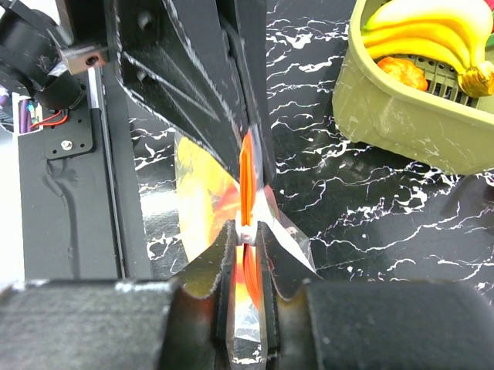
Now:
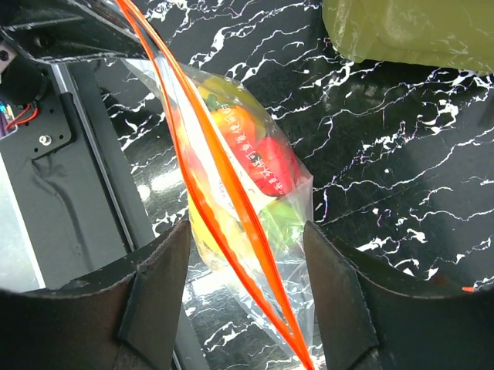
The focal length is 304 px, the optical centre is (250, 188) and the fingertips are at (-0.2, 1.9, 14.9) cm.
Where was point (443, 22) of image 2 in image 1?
[422, 127]
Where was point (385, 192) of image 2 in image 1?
[360, 254]
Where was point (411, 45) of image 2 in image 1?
[397, 139]
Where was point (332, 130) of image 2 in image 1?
[324, 192]
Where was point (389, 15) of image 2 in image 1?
[385, 113]
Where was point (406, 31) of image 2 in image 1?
[394, 127]
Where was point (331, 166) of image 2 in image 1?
[318, 222]
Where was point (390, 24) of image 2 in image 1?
[384, 119]
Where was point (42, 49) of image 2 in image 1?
[136, 84]
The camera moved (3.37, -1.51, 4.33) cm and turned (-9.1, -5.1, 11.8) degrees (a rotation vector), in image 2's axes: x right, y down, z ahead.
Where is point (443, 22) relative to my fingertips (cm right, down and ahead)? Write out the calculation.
In image 1: (422, 127)
Lens distortion: small
Corrected for the turn = (422, 127) rotated by (9.1, 5.1, -11.8) degrees = (447, 28)
Shift in y = 28 - 22 = 6 px, too small to triangulate
Depth ≈ 24.9 cm
Right of the camera ≈ 16.1 cm
Down from the camera ≈ -13.8 cm
From the fingertips = (right, down, depth) - fingertips = (16.1, -13.8, 24.9) - (-0.2, 1.9, 14.9) = (16.3, -15.7, 10.0) cm
Between the fingers? no
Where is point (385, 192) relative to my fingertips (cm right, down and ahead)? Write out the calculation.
In image 1: (360, 254)
Lens distortion: small
Corrected for the turn = (360, 254) rotated by (9.1, 5.1, -11.8) degrees = (396, 180)
Shift in y = 180 - 192 = -12 px
Pixels from centre = 180 - 188 = -8 px
Depth = (focal length × move down - pixels from centre × move ahead) / shift = (304 × (-1.51) - (-8) × 4.33) / (-12) = (-459.04 - (-34.64)) / (-12) = -424.4 / (-12) = 35.4 cm
Right of the camera ≈ 15.9 cm
Down from the camera ≈ 0.5 cm
From the fingertips = (right, down, depth) - fingertips = (15.9, 0.5, 35.4) - (-0.2, 1.9, 14.9) = (16.1, -1.4, 20.5) cm
Between the fingers? no
